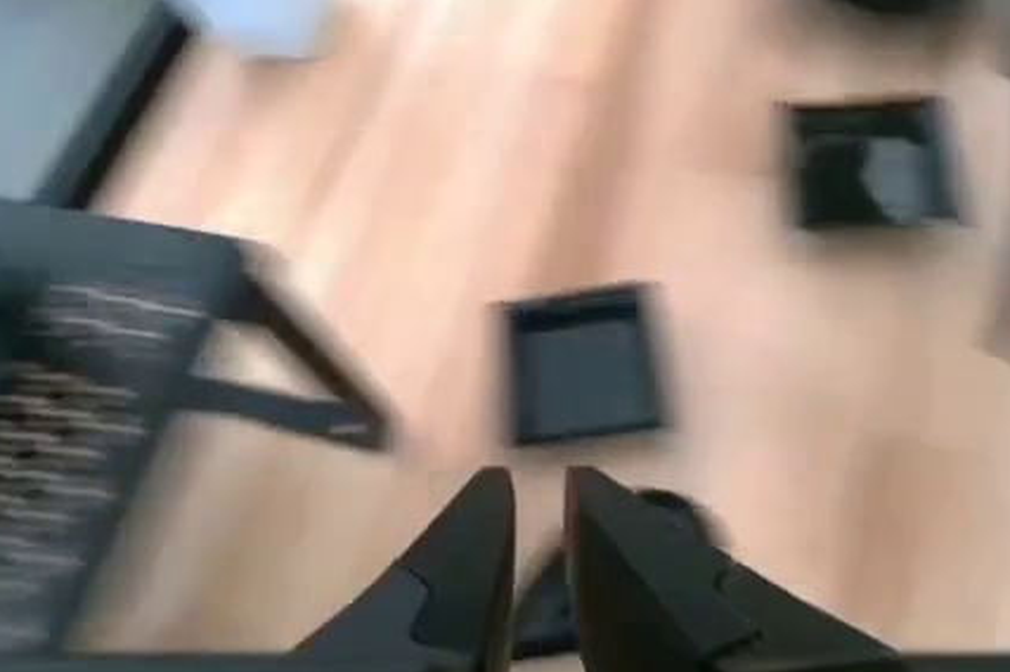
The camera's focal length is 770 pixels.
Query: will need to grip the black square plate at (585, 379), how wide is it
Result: 5.6cm wide.
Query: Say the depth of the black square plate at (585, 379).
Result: Its depth is about 29.4cm.
